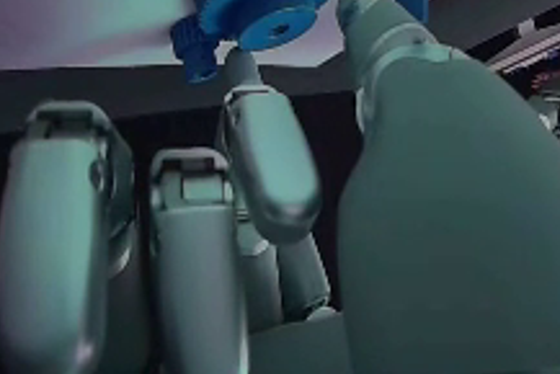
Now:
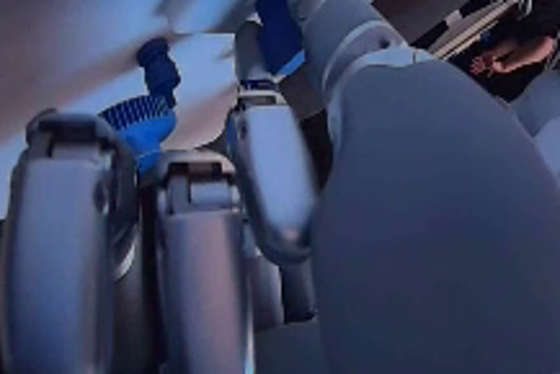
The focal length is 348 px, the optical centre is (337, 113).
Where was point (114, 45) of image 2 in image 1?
out of view
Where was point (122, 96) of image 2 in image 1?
out of view
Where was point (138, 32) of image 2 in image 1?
out of view
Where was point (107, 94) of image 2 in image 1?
out of view
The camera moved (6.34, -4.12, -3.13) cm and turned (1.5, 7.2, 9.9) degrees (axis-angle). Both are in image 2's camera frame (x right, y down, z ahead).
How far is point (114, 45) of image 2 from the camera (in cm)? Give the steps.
Match in image 1: out of view, so can't triangulate
Estimated depth: about 10.9 cm
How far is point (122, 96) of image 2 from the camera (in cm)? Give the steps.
Match in image 1: out of view, so can't triangulate
Estimated depth: about 14.4 cm
